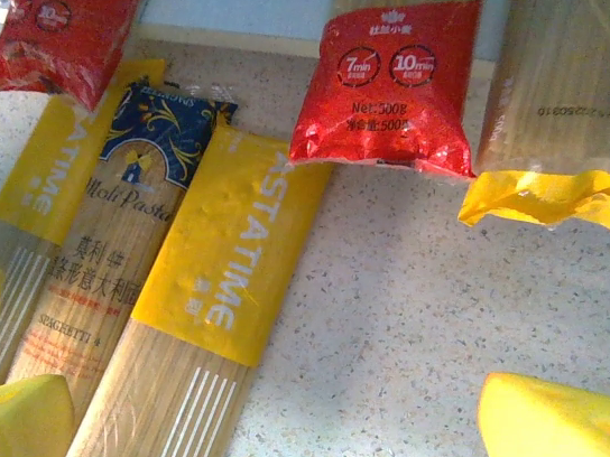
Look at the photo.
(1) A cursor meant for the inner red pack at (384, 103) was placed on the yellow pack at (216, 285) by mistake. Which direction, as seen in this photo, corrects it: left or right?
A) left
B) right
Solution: B
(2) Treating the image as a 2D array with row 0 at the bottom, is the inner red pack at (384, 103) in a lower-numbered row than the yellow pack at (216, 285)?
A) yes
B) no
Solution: B
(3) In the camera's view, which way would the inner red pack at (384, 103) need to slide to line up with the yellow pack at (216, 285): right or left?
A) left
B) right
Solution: A
